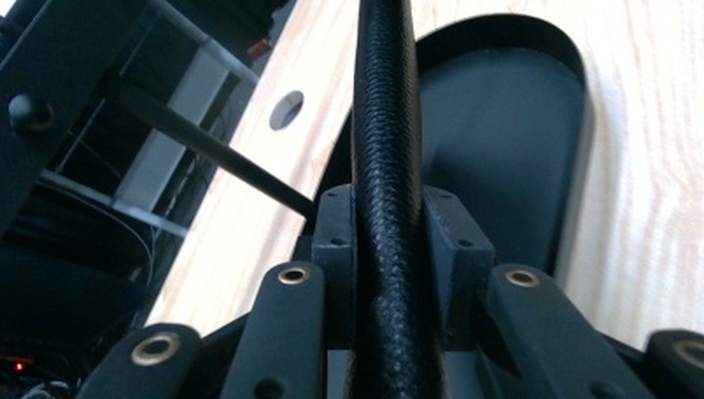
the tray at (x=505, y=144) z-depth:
22.6cm
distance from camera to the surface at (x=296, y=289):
6.9cm
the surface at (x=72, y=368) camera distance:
138.5cm
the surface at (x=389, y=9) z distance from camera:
15.1cm
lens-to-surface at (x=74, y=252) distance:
150.4cm
